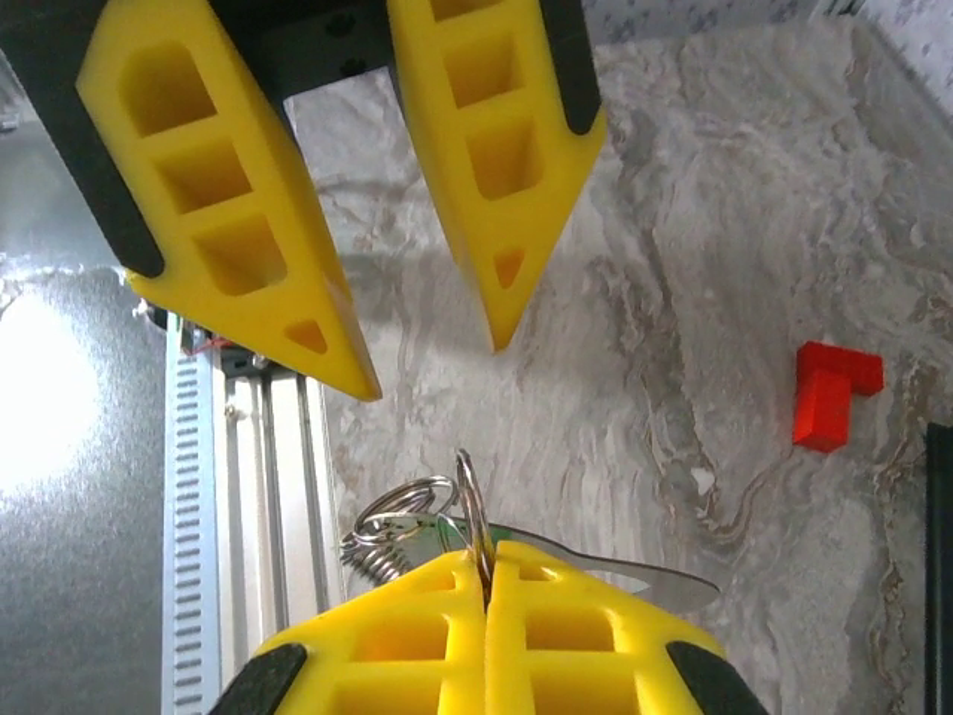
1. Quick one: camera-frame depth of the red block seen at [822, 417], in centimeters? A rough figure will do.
Around 46 cm
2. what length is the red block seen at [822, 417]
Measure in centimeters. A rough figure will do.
Around 6 cm
